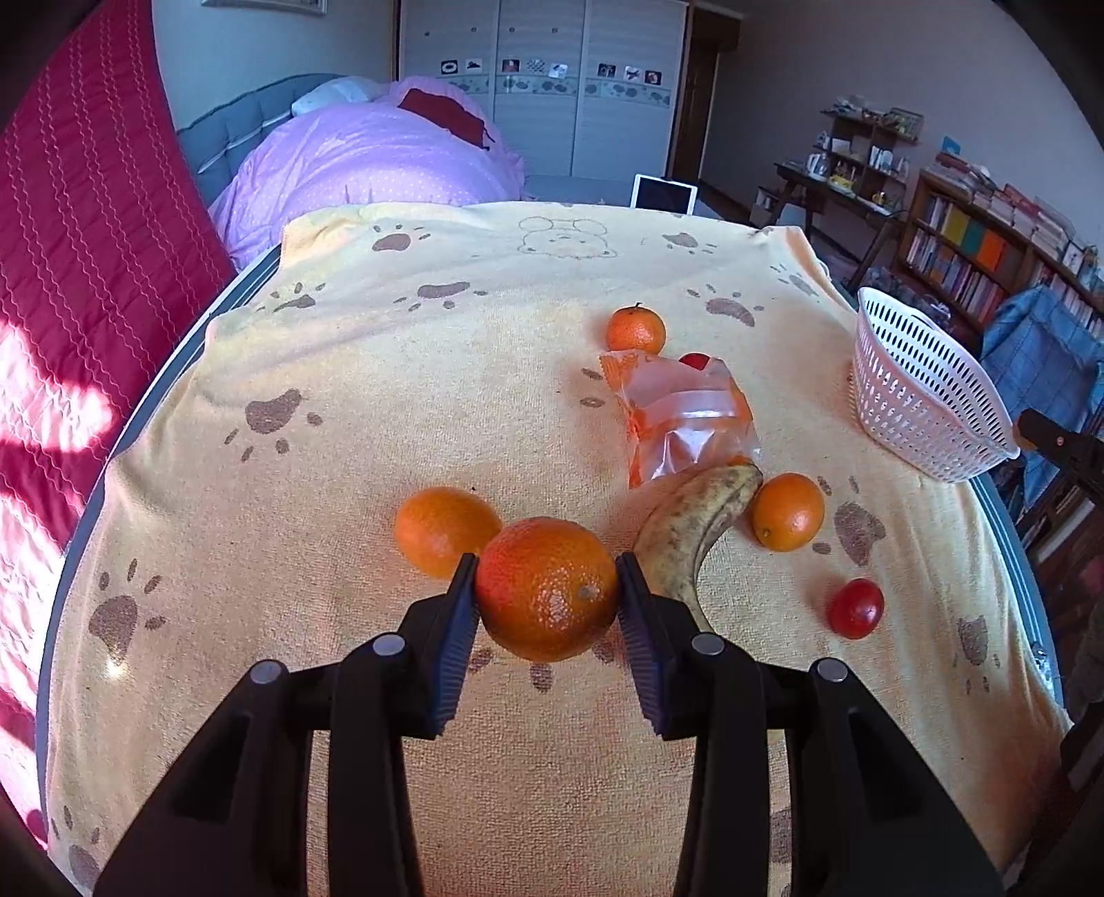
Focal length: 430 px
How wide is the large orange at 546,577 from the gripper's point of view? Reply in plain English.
Something like 0.035 m.

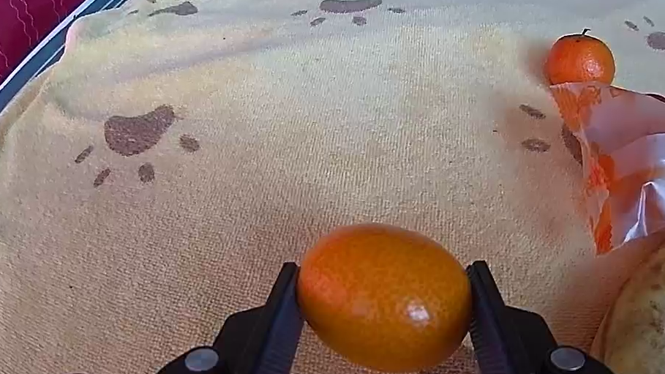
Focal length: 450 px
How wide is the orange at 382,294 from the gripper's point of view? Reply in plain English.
Something like 0.043 m.

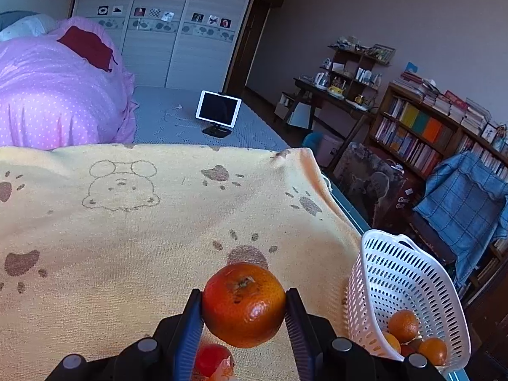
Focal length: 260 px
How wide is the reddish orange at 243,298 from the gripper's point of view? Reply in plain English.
Something like 0.036 m.

